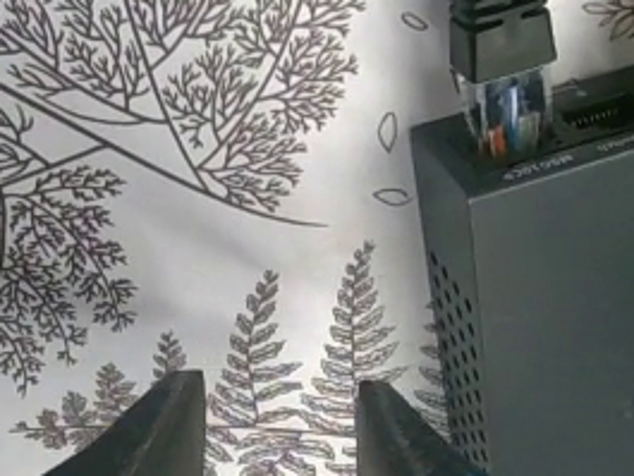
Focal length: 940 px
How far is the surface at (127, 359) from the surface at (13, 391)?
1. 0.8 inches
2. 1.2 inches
1. 0.8 inches
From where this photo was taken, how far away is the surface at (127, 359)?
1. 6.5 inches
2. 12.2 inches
1. 6.5 inches
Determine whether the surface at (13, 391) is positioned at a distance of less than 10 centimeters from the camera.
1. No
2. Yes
1. No
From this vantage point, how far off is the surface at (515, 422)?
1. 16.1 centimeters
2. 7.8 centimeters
1. 16.1 centimeters
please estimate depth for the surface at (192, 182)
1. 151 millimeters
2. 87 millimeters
1. 151 millimeters
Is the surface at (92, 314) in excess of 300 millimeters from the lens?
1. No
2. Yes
1. No
